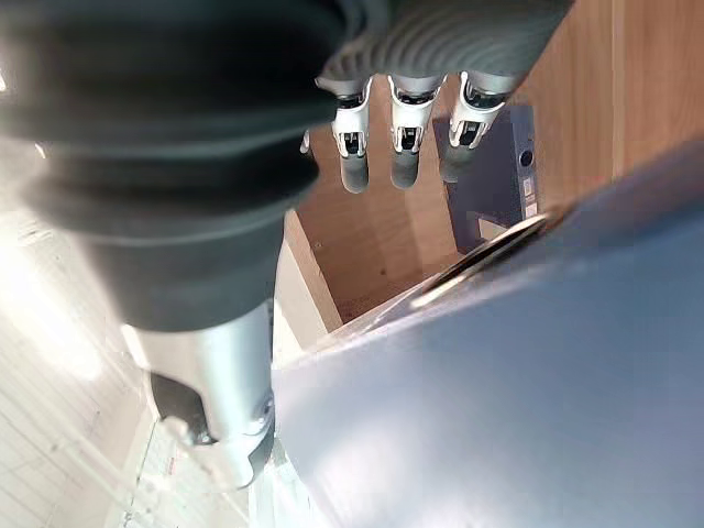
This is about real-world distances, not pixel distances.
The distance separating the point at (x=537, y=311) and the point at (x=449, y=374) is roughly 1.1 inches.
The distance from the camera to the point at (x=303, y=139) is 2.4 inches.
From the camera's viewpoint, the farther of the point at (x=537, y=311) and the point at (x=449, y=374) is the point at (x=449, y=374).
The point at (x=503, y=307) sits 2.6 inches from the camera.
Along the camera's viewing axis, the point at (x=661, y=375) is 2.1 inches out.
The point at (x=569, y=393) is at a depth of 2.5 inches.
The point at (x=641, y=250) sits 1.9 inches from the camera.
